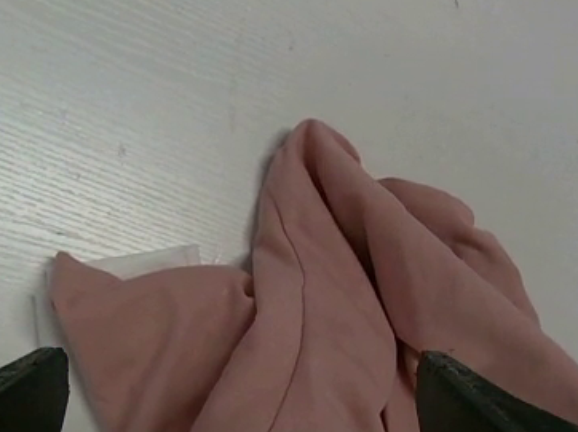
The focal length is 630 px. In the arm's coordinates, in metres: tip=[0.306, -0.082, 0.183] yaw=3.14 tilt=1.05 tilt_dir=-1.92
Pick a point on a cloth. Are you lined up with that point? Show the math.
Cloth: at (253, 396)
Spot straight below the gripper: (84, 351)
Offset right in the picture ≈ 0.060 m
Offset up in the picture ≈ -0.019 m
Picture right, in the arm's axes = (cos(yaw), sin(yaw)) = (cos(3.14), sin(3.14)) = (-1.000, 0.002)
Picture up, in the arm's axes = (-sin(yaw), cos(yaw)) = (-0.002, -1.000)
Move = offset right * picture right + offset up * picture up = 0.060 * (-1.000, 0.002) + (-0.019) * (-0.002, -1.000) = (-0.060, 0.019) m
Target = tip + move = (0.306, -0.082) + (-0.060, 0.019) = (0.246, -0.063) m
Length of the move = sqrt((-0.060)^2 + 0.019^2) = 0.063 m
Lined up (within 0.02 m)? 0.063 >= 0.02, so no
